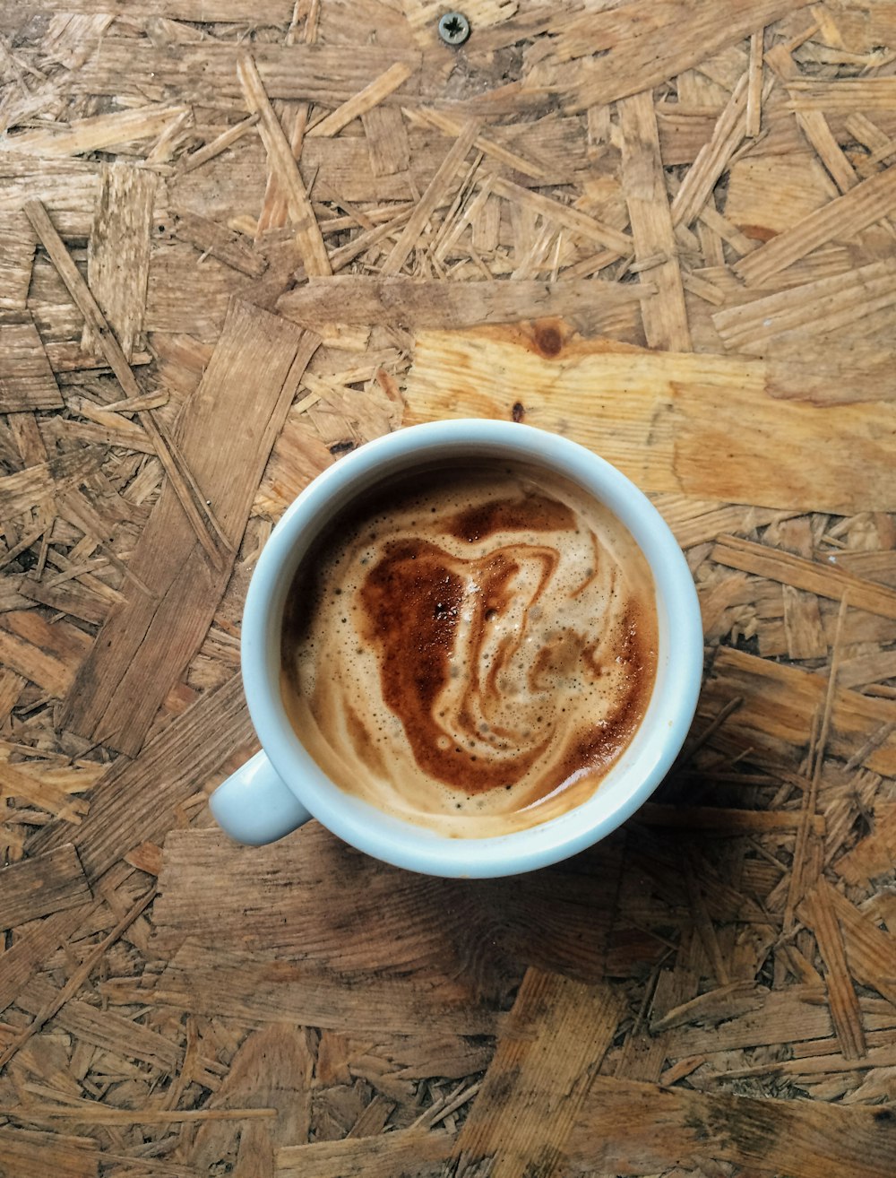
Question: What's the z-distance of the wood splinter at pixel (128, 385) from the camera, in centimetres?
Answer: Somewhere near 32.0 centimetres.

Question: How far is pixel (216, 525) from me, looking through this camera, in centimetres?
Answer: 31.8 centimetres, roughly.

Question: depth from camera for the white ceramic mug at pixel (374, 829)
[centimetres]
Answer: Approximately 28.2 centimetres.

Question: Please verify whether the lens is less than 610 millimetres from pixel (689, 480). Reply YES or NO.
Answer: YES

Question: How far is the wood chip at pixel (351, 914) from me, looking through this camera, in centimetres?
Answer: Close to 32.0 centimetres.

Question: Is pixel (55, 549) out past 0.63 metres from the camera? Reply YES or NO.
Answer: NO

